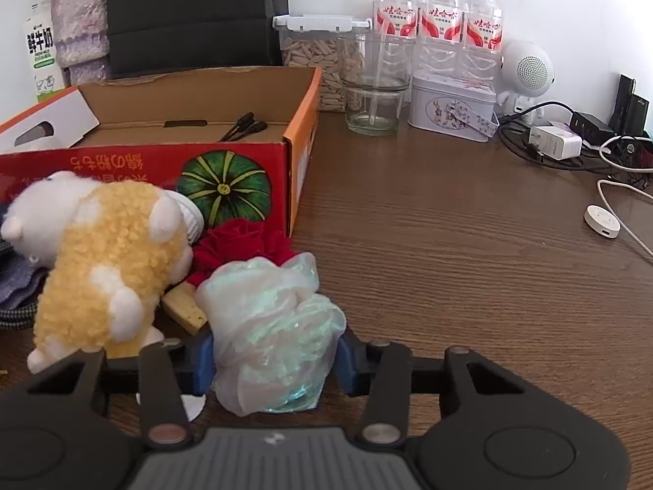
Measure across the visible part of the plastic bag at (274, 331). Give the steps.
Real span ~ 5.6 cm
Opposite edges: (259, 257), (291, 411)
Span in pixels = sqrt((291 - 259)**2 + (411 - 257)**2) = 157 px
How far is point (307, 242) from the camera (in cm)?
23.6
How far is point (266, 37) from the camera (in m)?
0.399
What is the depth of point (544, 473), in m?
0.037
